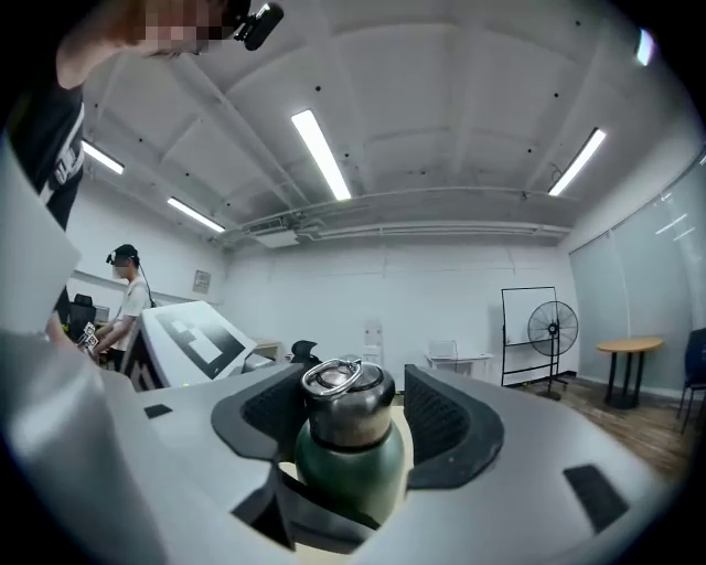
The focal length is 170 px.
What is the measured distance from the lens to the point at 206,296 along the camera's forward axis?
346.0cm

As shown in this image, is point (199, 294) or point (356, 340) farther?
point (199, 294)

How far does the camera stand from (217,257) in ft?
12.293

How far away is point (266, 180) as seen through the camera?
2.178 m

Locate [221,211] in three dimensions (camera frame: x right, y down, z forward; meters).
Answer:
(-2.892, -1.592, 2.866)

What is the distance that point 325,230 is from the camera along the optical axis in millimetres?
2881

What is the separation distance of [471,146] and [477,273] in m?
2.056

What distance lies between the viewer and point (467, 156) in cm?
196.8

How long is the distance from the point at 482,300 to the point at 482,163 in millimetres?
2317

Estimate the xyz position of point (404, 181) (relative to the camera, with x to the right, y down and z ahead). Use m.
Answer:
(0.896, -1.876, 2.679)

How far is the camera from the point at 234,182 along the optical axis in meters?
2.292

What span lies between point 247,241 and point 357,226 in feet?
10.336

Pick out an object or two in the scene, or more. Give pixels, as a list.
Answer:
- bottle (344, 468)

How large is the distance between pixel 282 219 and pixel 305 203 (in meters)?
0.543

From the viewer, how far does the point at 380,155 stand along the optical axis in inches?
86.34

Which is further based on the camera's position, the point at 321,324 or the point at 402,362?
the point at 321,324

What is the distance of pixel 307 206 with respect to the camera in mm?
2408
